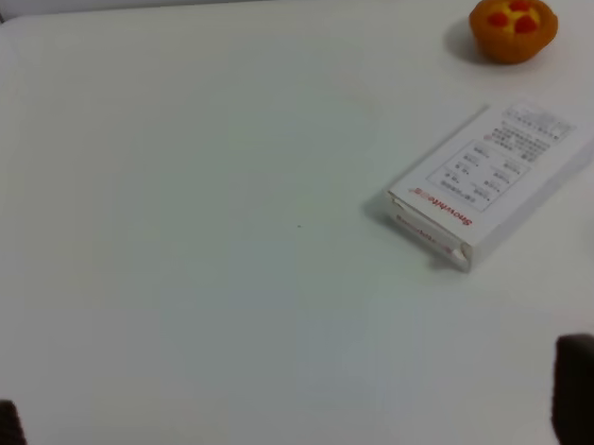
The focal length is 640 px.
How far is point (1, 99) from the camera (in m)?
0.61
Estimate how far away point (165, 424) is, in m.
0.39
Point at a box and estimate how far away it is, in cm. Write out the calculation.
Pixel: (464, 198)
Opposite edges: (456, 133), (529, 213)
Size in the image = sqrt((529 - 456)^2 + (213 - 133)^2) = 108 px
Physical size ≈ 8.0 cm
Distance = focal length * physical size / size in the image = 640 * 8.0 / 108 = 47.4 cm
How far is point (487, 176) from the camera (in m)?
0.46
